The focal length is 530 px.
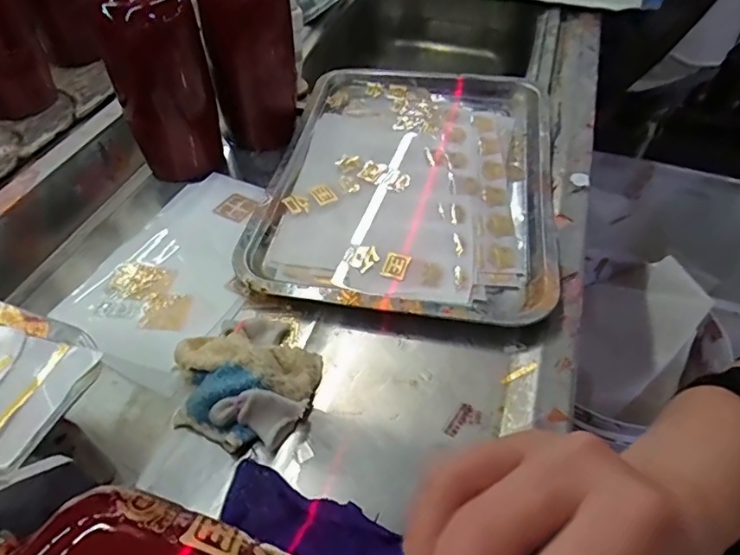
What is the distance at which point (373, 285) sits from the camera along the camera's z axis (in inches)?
16.43

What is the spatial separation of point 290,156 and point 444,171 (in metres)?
0.151

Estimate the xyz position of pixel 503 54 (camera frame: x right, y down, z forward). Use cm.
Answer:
(21.5, -36.0, 85.1)

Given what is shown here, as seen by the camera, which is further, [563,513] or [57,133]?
[57,133]

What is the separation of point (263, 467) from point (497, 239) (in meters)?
0.262

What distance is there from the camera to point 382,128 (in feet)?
1.839

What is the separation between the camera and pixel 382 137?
1.807ft

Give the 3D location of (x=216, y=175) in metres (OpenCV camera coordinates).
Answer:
(-0.153, -0.101, 0.525)

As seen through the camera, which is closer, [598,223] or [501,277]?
[501,277]

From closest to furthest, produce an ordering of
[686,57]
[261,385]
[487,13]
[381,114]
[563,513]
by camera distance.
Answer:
[563,513] → [261,385] → [381,114] → [487,13] → [686,57]

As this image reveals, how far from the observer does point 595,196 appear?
50.71 inches

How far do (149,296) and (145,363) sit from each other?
0.063 m

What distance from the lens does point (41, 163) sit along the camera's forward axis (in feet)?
1.556

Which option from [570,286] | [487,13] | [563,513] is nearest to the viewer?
[563,513]

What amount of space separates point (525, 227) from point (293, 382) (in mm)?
240

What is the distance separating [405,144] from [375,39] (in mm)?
436

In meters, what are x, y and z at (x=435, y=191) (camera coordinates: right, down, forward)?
(0.061, -0.080, 0.493)

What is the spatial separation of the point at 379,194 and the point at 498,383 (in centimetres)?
21.0

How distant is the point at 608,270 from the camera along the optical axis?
2.995 feet

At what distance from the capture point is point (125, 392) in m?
0.362

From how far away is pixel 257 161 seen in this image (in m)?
0.555

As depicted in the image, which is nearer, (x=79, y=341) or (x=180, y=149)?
(x=79, y=341)

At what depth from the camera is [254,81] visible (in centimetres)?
51.2
